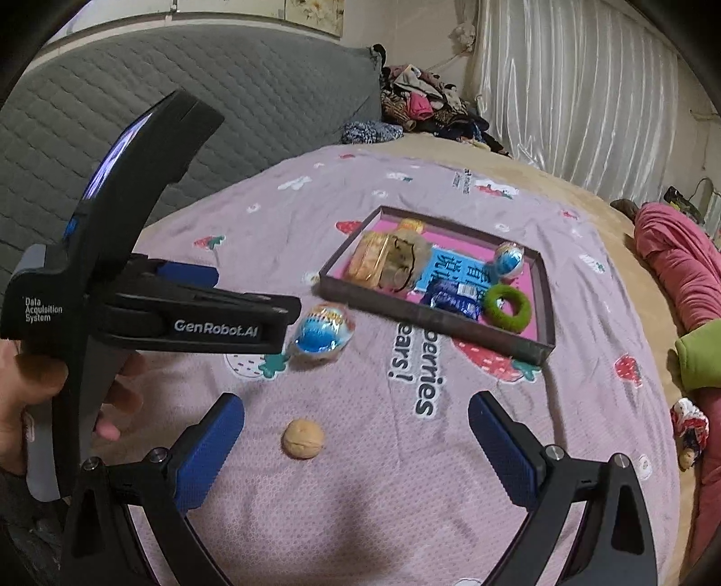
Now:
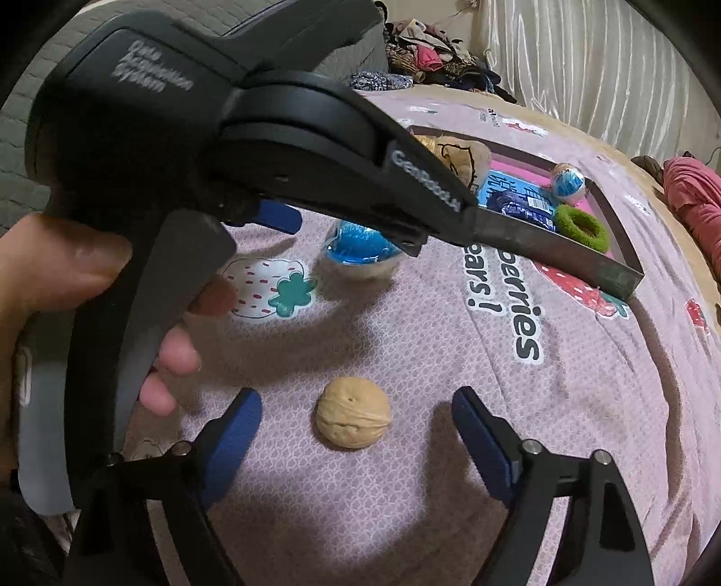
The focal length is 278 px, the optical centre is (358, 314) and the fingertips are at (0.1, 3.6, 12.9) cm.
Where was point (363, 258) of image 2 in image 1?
[317, 348]
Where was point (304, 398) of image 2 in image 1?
[278, 428]
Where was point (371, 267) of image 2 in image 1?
[322, 353]
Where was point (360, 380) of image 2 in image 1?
[309, 421]
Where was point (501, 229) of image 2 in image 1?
[428, 316]
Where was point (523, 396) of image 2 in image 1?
[412, 437]
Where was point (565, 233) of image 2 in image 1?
[487, 314]
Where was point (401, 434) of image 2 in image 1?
[330, 453]
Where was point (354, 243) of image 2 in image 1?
[312, 338]
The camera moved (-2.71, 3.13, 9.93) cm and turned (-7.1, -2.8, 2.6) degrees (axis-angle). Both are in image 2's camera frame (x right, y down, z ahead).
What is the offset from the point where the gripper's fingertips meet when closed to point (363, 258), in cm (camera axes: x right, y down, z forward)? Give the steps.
Same point in image 1: (317, 348)
Lens distortion: small
With the camera's turn undone = (317, 348) rotated by (7.1, 2.8, -2.6) degrees = (332, 315)
Parallax in y = 315 − 258 = 57 px
Pixels from centre = 315 − 314 = 1 px
Depth = (focal length × move down − pixels from centre × move ahead) / parallax = (278 × 3.13 − 1 × 9.93) / 57 = (870.14 − 9.93) / 57 = 860.21 / 57 = 15.1 cm
Right of the camera = (x − centre x) × depth / focal length = (363 − 358) × 15.1 / 278 = 0.3 cm
Down from the camera = (y − centre y) × depth / focal length = (258 − 314) × 15.1 / 278 = -3.0 cm
From the fingertips = (right, down, depth) − fingertips = (0.3, -3.0, 15.1) − (0.1, 3.6, 12.9) = (0.2, -6.6, 2.2) cm
Between the fingers? no
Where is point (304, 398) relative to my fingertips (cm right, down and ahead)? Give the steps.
Same point in image 1: (278, 428)
Lens distortion: small
With the camera's turn undone = (278, 428) rotated by (7.1, 2.8, -2.6) degrees = (300, 391)
Parallax in y = 391 − 398 = -7 px, too small to triangulate
Depth by eye ≈ 13.1 cm
Right of the camera ≈ -2.6 cm
Down from the camera ≈ 4.1 cm
From the fingertips = (right, down, depth) − fingertips = (-2.6, 4.1, 13.1) − (0.1, 3.6, 12.9) = (-2.7, 0.5, 0.2) cm
Between the fingers? maybe
